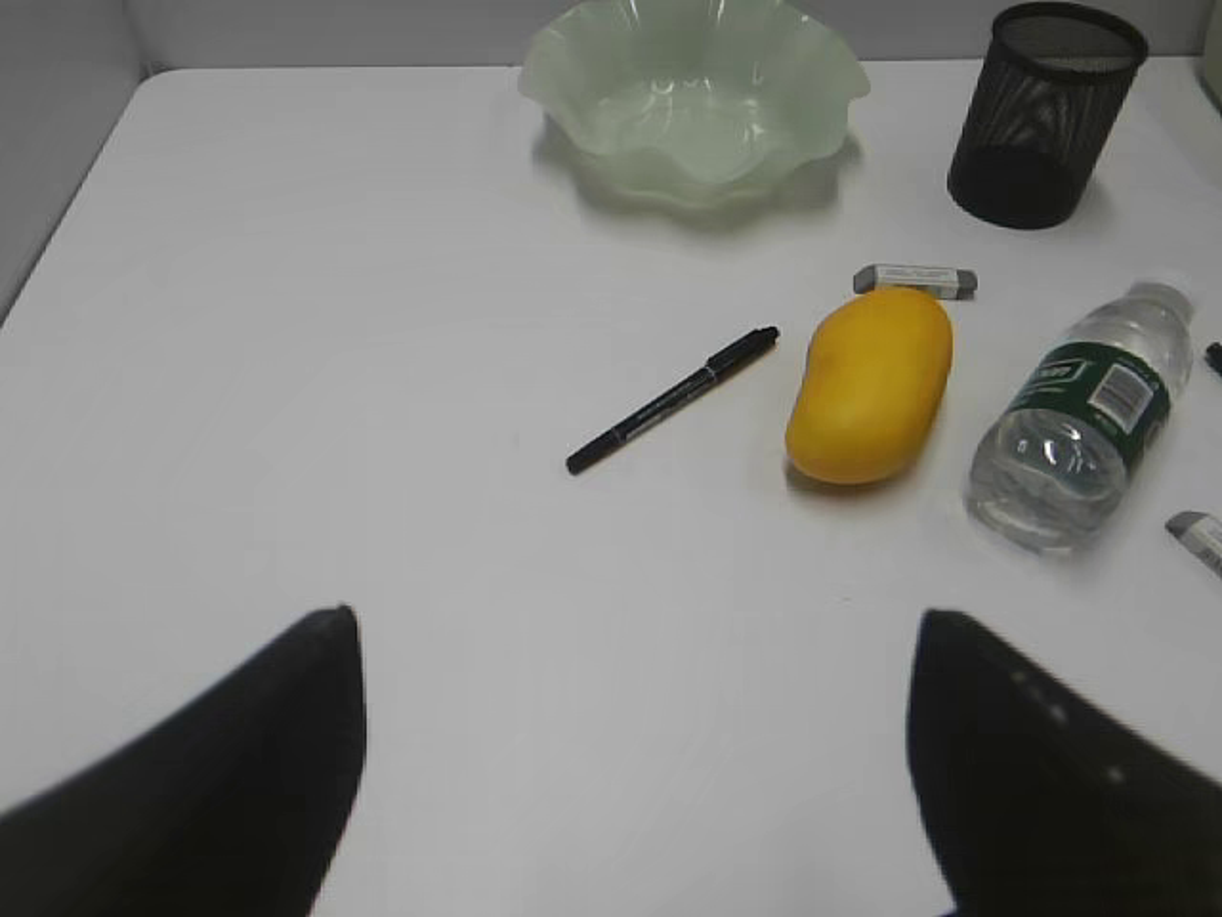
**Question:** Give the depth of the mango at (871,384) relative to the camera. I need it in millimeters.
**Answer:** 414 mm

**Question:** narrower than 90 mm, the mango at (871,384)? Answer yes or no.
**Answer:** Yes

